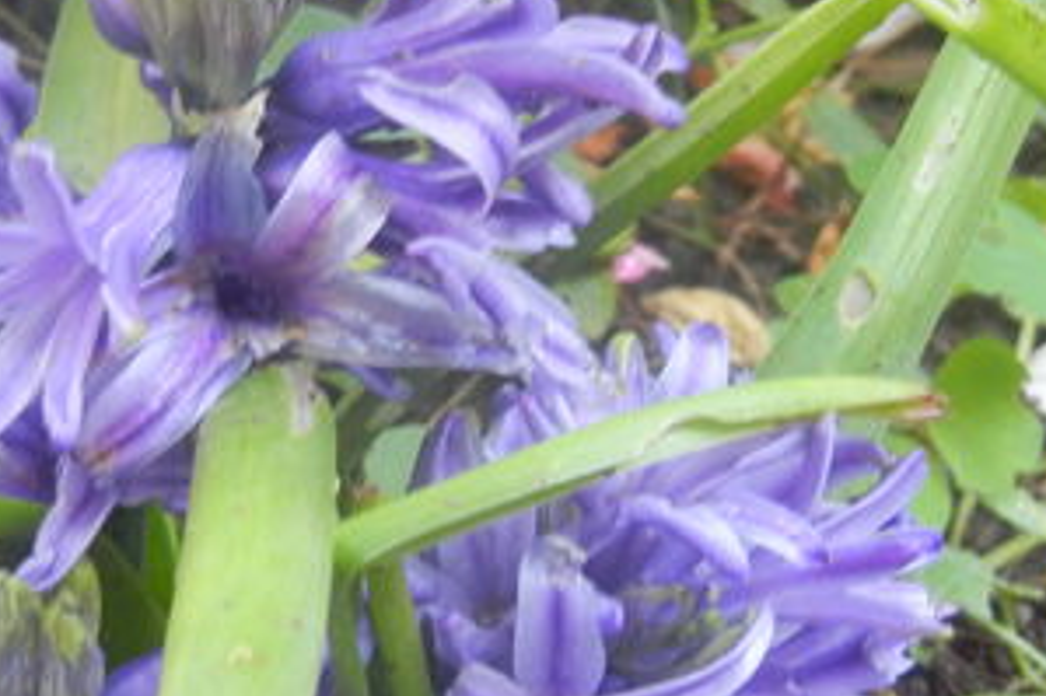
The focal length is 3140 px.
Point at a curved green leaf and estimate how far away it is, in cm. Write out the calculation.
Location: (603, 459)
Endpoints: (337, 536), (911, 382)
Apparent span = sqrt((911 - 337)^2 + (536 - 382)^2) = 594 px
Physical span ≈ 6.0 cm
Depth = focal length * physical span / apparent span = 3140 * 6.0 / 594 = 31.7 cm
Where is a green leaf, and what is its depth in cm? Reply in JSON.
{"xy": [970, 103], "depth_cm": 39.8}
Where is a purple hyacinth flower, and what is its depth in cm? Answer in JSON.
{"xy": [690, 652], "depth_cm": 34.2}
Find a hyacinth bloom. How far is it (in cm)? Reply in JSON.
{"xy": [253, 152], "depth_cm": 32.3}
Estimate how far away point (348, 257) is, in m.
0.322
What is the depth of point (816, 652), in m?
0.346
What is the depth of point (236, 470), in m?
0.315
